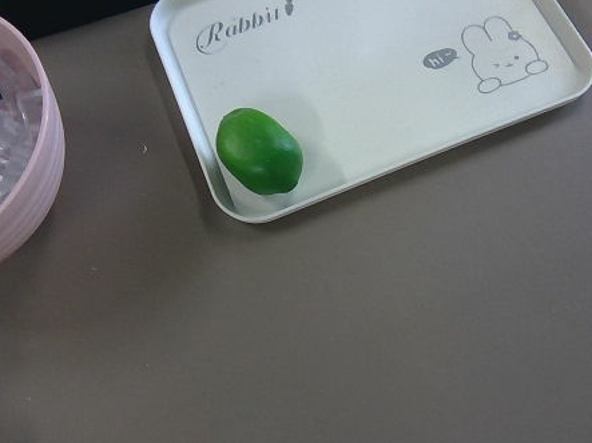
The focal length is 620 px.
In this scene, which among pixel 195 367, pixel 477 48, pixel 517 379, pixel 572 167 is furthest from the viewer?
pixel 477 48

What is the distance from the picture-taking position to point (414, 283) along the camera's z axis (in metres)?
0.42

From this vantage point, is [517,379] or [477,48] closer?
[517,379]

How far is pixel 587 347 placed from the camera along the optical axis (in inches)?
15.46

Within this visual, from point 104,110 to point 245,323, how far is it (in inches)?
8.23

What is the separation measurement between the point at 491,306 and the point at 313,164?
0.16 m

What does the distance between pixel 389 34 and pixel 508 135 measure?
0.13 meters

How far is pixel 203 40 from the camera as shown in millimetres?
516

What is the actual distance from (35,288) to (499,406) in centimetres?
32.6

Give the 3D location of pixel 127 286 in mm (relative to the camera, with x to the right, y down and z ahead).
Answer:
(-117, 45, 443)

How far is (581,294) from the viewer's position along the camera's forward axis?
0.41 meters

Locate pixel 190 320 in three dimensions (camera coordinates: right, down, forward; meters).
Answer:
(-0.072, 0.068, 0.429)

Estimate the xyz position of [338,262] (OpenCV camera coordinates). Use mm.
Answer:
(30, 29, 433)

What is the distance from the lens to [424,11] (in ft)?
1.66

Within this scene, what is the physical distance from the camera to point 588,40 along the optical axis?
482 mm

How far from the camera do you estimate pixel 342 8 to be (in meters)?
0.52

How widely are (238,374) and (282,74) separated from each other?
0.23 m

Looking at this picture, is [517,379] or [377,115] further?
[377,115]

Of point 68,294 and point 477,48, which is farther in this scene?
point 477,48

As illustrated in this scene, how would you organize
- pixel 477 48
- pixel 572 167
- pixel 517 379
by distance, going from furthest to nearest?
1. pixel 477 48
2. pixel 572 167
3. pixel 517 379

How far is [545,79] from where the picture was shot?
0.47 metres

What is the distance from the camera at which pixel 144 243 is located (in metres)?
0.45

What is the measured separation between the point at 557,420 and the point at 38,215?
0.35m
